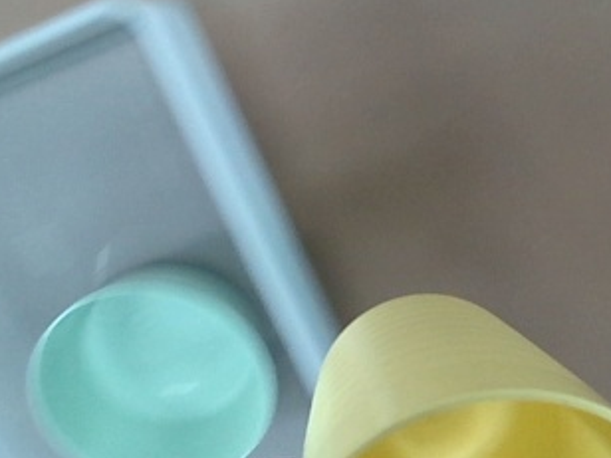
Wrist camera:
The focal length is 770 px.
### Find a bowl and give the pixel. It may not be in the frame, in which case answer "absent".
[151, 377]

### Find out if point [151, 363] is farther than 80 cm from the camera
True or false?
False

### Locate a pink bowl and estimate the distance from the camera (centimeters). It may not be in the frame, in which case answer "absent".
absent

